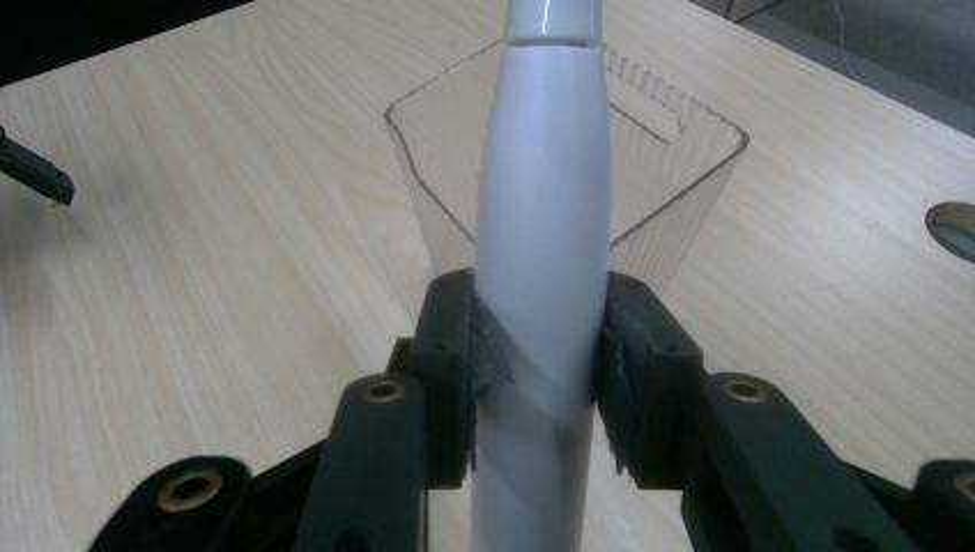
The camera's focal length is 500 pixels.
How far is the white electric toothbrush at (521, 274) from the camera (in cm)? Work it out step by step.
Actual span ≈ 2.3 cm
Edges: (476, 273), (604, 278)
Span in the image = √((604 − 476)² + (278 − 273)²) = 128 px
Depth = focal length × actual span / span in the image = 500 × 2.3 / 128 = 9.0 cm
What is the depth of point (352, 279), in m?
0.284
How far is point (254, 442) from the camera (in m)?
0.232
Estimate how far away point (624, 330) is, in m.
0.085
